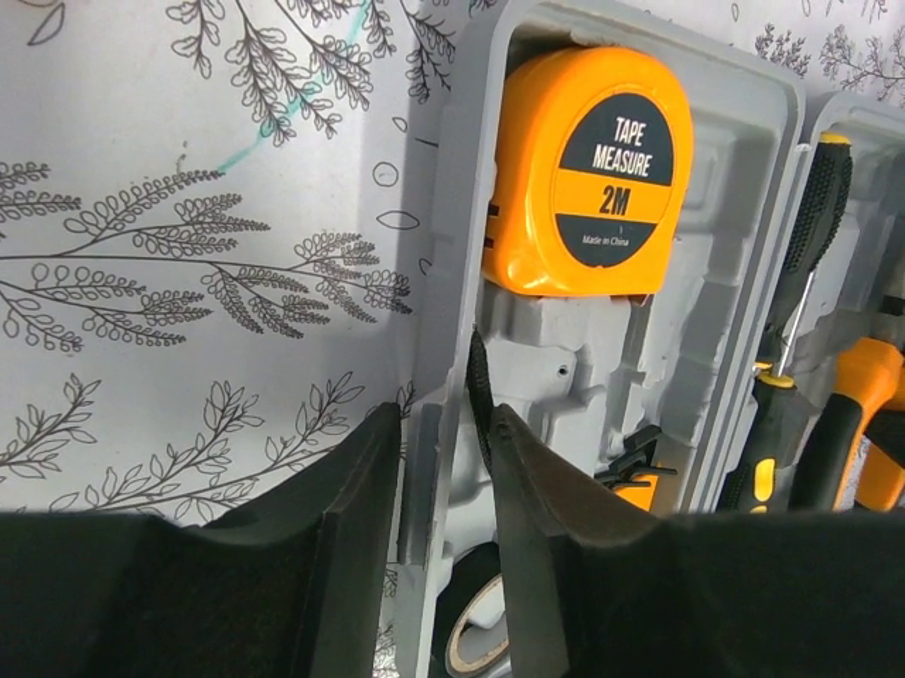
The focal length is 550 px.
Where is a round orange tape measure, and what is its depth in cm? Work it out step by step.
Location: (596, 144)
Opposite edges: (576, 295), (608, 47)
Size in the image = √((608 - 576)² + (295 - 47)²) = 250 px
Actual size ≈ 5.4 cm
Depth = focal length · actual size / size in the image = 550 · 5.4 / 250 = 11.9 cm
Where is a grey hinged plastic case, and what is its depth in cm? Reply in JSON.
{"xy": [617, 366], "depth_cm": 17.1}
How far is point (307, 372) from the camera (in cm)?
13.3
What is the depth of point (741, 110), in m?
0.160
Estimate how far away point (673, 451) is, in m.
0.209
